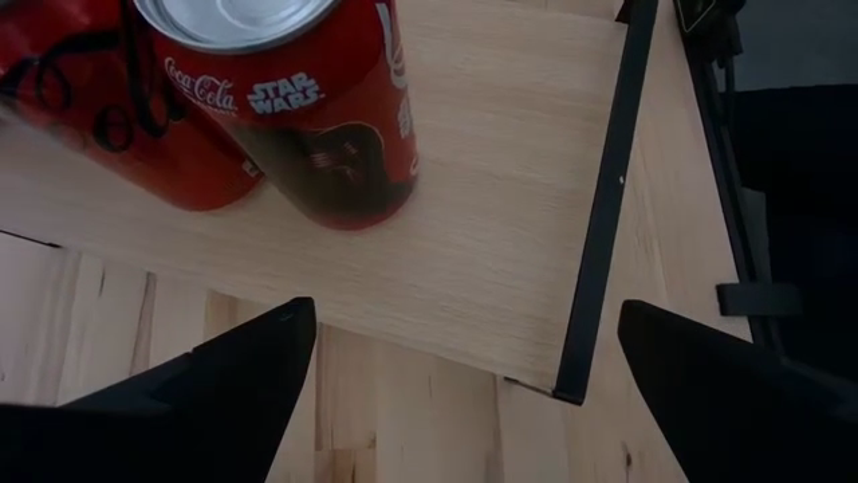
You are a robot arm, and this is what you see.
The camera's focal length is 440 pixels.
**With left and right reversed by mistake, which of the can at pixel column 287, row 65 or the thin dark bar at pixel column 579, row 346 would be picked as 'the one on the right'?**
the can

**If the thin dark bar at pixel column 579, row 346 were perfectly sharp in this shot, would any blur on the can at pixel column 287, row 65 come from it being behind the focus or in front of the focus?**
in front of the focus

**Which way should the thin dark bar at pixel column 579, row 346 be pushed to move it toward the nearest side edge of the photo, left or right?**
right

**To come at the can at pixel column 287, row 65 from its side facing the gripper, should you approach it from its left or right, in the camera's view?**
right

